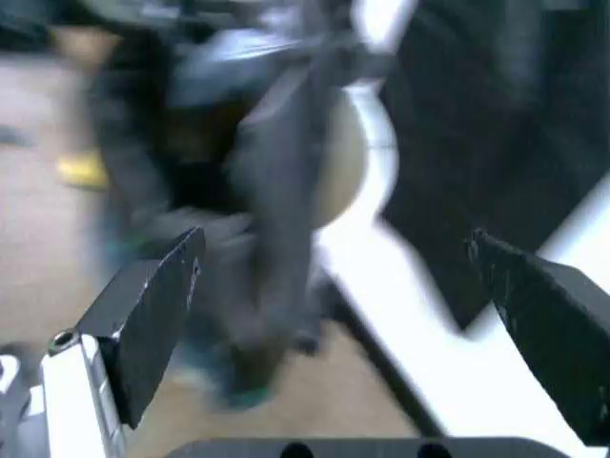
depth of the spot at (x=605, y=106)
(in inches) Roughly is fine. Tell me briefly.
Seen from the camera, the spot at (x=605, y=106) lies at a depth of 13 in.
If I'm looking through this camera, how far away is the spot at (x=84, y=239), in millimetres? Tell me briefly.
Seen from the camera, the spot at (x=84, y=239) lies at a depth of 523 mm.
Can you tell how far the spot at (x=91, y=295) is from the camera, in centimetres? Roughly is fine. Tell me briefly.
In this image, the depth of the spot at (x=91, y=295) is roughly 48 cm.
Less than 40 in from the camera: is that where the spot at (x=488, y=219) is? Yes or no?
Yes.
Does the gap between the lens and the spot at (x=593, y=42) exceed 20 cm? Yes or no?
Yes.
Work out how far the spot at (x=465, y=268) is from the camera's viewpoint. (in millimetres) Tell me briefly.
The camera sees the spot at (x=465, y=268) at a depth of 446 mm.
